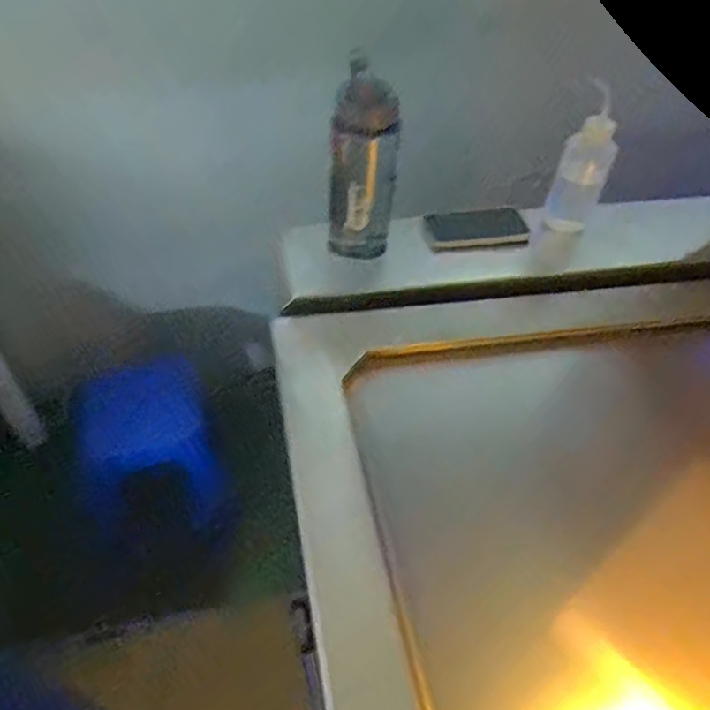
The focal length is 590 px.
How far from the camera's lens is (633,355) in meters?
0.98

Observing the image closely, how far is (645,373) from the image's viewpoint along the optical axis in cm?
98.1

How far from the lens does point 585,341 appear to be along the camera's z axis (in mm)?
878

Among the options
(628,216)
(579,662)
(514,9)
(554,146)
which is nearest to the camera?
(514,9)

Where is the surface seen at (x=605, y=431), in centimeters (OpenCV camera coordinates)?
(43.1, 13.2, 101.7)

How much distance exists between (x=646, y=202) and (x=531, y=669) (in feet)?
2.79

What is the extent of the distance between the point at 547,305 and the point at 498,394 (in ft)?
0.65

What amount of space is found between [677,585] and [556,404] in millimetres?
347

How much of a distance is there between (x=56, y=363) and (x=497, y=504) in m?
1.25

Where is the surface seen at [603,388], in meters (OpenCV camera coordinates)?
(0.423, 0.056, 1.003)

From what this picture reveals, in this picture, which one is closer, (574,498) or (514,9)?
(514,9)

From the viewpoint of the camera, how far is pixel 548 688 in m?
0.99

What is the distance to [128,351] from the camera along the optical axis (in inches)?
68.65

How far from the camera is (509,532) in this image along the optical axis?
3.531ft

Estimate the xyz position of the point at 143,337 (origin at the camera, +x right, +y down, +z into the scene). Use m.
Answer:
(-0.606, -0.049, 1.690)

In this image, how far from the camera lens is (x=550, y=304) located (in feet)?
3.00

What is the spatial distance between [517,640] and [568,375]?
47.1 centimetres

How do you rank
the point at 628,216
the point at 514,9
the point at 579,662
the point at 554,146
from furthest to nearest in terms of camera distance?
the point at 628,216 → the point at 579,662 → the point at 554,146 → the point at 514,9

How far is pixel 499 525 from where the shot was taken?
3.548ft

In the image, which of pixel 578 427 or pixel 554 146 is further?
pixel 578 427

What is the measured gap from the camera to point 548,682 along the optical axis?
99.6cm

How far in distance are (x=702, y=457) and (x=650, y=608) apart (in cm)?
26.4
